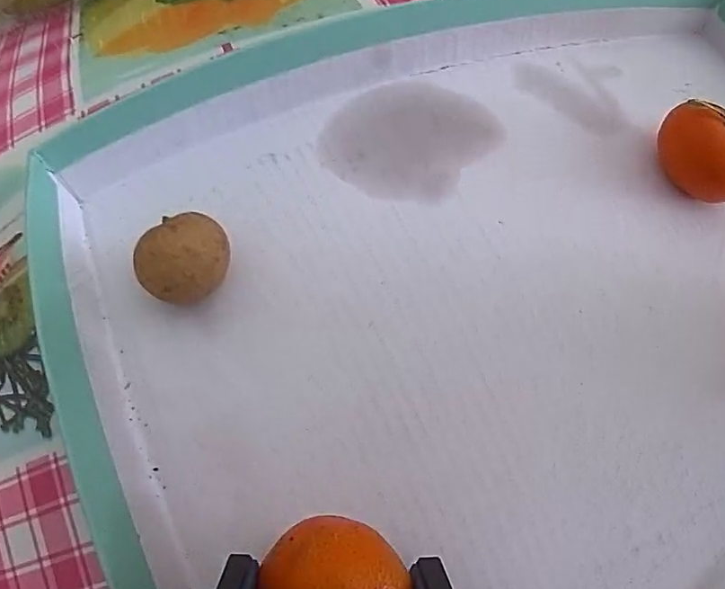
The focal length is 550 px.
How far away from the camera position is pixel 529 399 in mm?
139

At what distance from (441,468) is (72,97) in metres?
0.19

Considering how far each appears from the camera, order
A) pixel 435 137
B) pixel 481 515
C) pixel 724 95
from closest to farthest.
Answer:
pixel 481 515
pixel 435 137
pixel 724 95

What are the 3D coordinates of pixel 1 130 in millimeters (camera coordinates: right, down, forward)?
(-142, -76, 184)

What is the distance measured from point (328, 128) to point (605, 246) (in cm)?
9.4

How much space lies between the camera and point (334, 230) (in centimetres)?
15.9

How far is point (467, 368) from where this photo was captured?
143 millimetres

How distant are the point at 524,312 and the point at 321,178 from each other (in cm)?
7.2

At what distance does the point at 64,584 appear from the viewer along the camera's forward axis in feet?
0.39

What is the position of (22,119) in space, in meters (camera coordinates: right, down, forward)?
(-0.132, -0.079, 0.186)

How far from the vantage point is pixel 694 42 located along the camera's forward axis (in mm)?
209

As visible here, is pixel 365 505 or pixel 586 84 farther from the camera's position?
pixel 586 84

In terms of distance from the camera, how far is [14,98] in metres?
0.19

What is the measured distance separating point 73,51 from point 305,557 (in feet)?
0.74

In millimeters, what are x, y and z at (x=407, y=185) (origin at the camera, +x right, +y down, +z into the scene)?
(14, -34, 166)

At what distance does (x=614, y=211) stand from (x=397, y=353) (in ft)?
0.29

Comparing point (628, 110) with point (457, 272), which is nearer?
point (457, 272)

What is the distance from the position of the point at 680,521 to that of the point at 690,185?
0.348ft

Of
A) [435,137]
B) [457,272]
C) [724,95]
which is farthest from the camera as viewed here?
[724,95]

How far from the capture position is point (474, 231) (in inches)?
6.29

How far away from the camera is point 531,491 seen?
129mm

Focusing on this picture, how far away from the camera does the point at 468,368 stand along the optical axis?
14.3 cm
